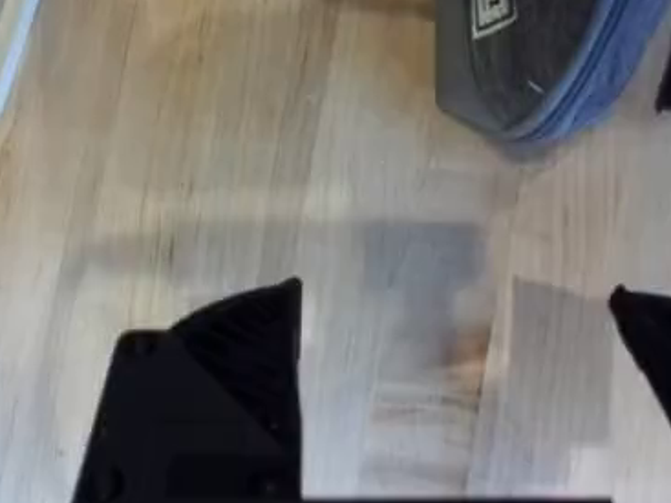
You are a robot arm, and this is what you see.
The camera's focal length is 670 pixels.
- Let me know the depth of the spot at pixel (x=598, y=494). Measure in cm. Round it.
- About 29 centimetres
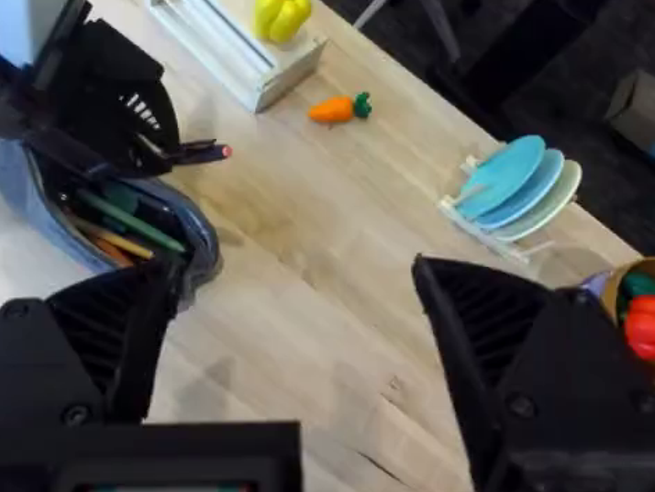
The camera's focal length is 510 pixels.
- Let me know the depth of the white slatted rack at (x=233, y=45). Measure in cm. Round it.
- About 56 centimetres
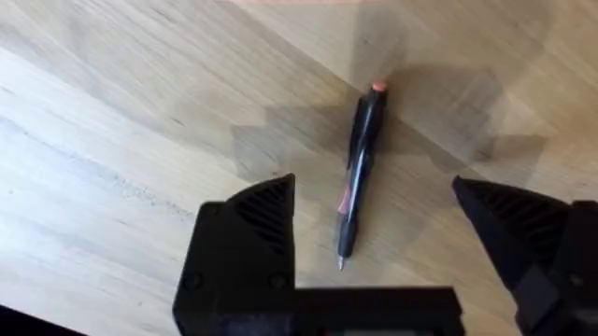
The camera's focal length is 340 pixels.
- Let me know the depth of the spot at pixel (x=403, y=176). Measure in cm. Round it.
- About 22 centimetres
